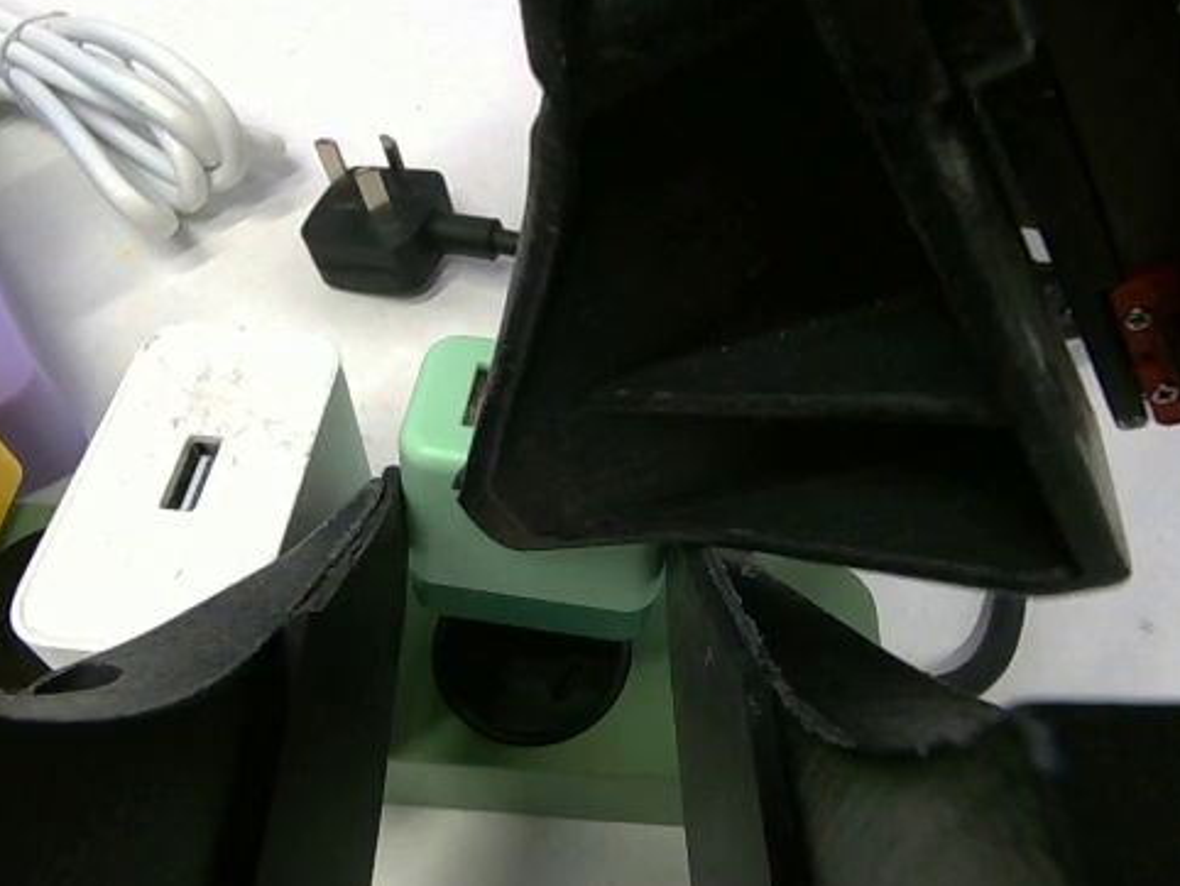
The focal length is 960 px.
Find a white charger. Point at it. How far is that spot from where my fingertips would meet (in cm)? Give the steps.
Where the fingertips would meet: pixel (543, 512), depth: about 14.9 cm
White charger: pixel (228, 451), depth: about 13.4 cm
Ahead = object depth - fingertip depth = 13.4 - 14.9 = -1.5 cm
Right of the fingertips: about -4.3 cm
Down from the fingertips: about -1.0 cm
Total distance = sqrt(ahead^2 + right^2 + down^2) = sqrt((-1.5)^2 + (-4.3)^2 + (-1.0)^2) = 4.7 cm
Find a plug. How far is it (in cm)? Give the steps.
Position in the image: (380, 231)
Edge pixels: (400, 294), (420, 170)
Apparent span = sqrt((420 - 400)^2 + (294 - 170)^2) = 126 px
Actual span: about 3.5 cm
Depth = focal length * actual span / apparent span = 960 * 3.5 / 126 = 26.7 cm
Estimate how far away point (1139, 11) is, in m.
0.064
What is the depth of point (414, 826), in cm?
18.6
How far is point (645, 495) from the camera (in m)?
0.114
